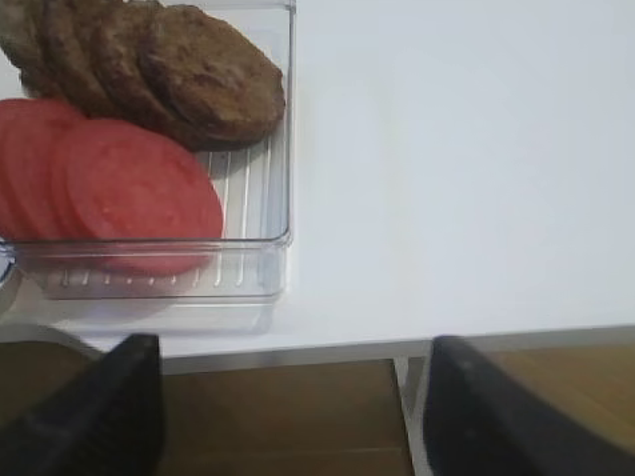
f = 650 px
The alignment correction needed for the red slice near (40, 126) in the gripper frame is 0.121 metres to the left and 0.008 metres up.
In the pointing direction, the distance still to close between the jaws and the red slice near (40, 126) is 0.208 metres.
